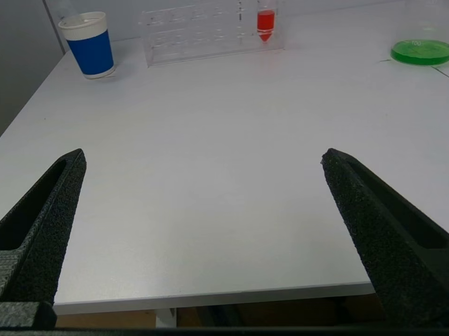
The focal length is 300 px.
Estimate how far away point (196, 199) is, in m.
0.284
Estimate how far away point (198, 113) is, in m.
0.397
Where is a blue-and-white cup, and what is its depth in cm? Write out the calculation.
Pixel: (83, 27)
Edge pixels: (71, 50), (109, 41)
Apparent size = √((109 − 71)² + (50 − 41)²) = 39 px
Physical size ≈ 6.5 cm
Distance = focal length × physical size / apparent size = 300 × 6.5 / 39 = 50.0 cm
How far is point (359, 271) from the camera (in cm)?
21.0
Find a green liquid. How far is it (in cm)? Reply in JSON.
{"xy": [414, 52], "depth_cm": 41.0}
